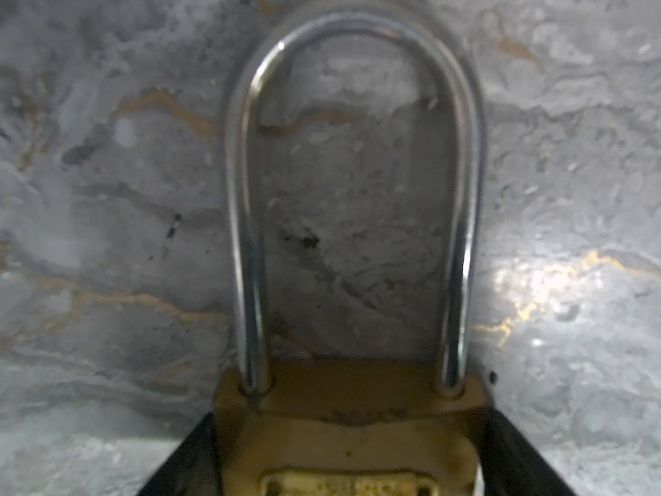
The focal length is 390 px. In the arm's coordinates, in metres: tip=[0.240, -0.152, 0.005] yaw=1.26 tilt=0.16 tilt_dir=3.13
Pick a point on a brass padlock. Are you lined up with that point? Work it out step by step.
Brass padlock: at (348, 442)
Where the gripper would land: (352, 438)
Error right in the picture ≈ 0.000 m
Error up in the picture ≈ 0.013 m
Picture right, in the arm's axes = (cos(yaw), sin(yaw)) = (cos(1.26), sin(1.26)) = (0.306, 0.952)
Picture up, in the arm's axes = (-sin(yaw), cos(yaw)) = (-0.952, 0.306)
Move = error right × picture right + error up × picture up = 0.000 × (0.306, 0.952) + 0.013 × (-0.952, 0.306) = (-0.012, 0.004) m
New position = tip + move = (0.240, -0.152) + (-0.012, 0.004) = (0.228, -0.148) m
Length of the move = √((-0.012)² + 0.004²) = 0.013 m
Lined up (within 0.02 m)? 0.013 < 0.02, so yes
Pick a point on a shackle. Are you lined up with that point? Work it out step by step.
Shackle: at (371, 10)
Where the gripper would land: (352, 438)
Error right in the picture ≈ 0.003 m
Error up in the picture ≈ 0.088 m
Picture right, in the arm's axes = (cos(yaw), sin(yaw)) = (cos(1.26), sin(1.26)) = (0.306, 0.952)
Picture up, in the arm's axes = (-sin(yaw), cos(yaw)) = (-0.952, 0.306)
Move = error right × picture right + error up × picture up = 0.003 × (0.306, 0.952) + 0.088 × (-0.952, 0.306) = (-0.083, 0.030) m
New position = tip + move = (0.240, -0.152) + (-0.083, 0.030) = (0.157, -0.122) m
Length of the move = √((-0.083)² + 0.030²) = 0.088 m
Lined up (within 0.02 m)? 0.088 ≥ 0.02, so no
